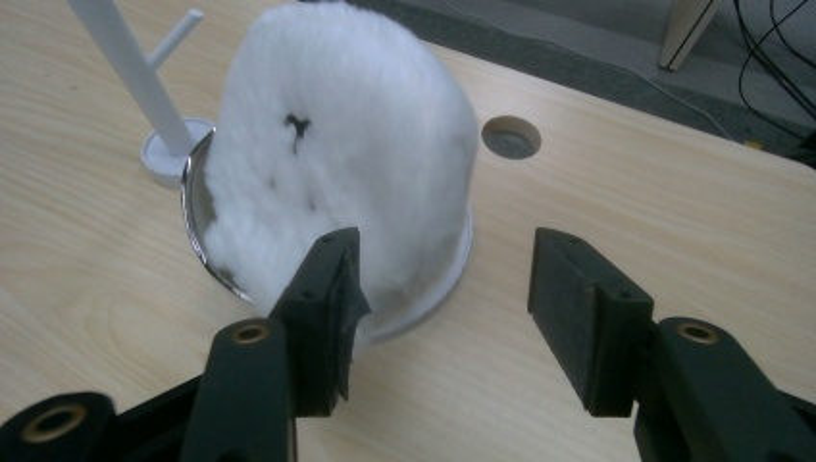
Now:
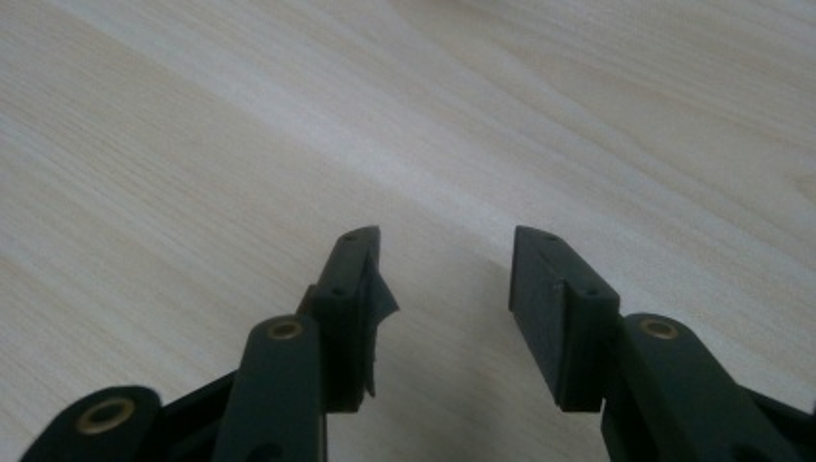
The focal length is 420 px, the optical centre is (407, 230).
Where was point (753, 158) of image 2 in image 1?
out of view
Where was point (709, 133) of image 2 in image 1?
out of view
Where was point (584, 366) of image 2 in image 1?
on the gripper
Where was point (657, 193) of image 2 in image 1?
out of view
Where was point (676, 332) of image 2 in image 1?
on the gripper
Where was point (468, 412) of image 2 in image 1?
out of view
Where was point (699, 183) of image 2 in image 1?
out of view
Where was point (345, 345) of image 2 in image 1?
on the gripper
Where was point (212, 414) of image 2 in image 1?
on the gripper
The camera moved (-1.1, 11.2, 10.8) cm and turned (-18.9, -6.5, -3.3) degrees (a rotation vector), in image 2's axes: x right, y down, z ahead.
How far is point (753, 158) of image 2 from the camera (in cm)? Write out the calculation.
Match in image 1: out of view, so can't triangulate
Estimated depth ≈ 13.2 cm
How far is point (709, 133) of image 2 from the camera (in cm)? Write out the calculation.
Match in image 1: out of view, so can't triangulate
Estimated depth ≈ 13.4 cm
